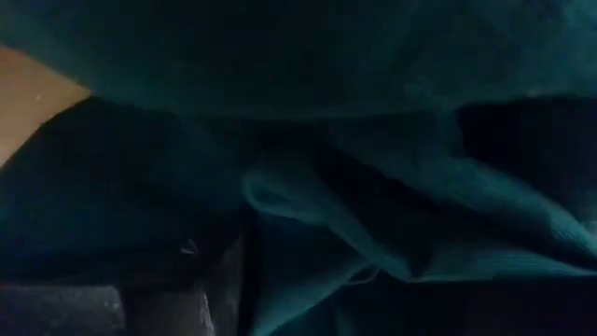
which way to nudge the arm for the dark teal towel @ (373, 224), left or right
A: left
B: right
B
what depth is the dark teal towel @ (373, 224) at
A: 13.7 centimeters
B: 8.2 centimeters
B
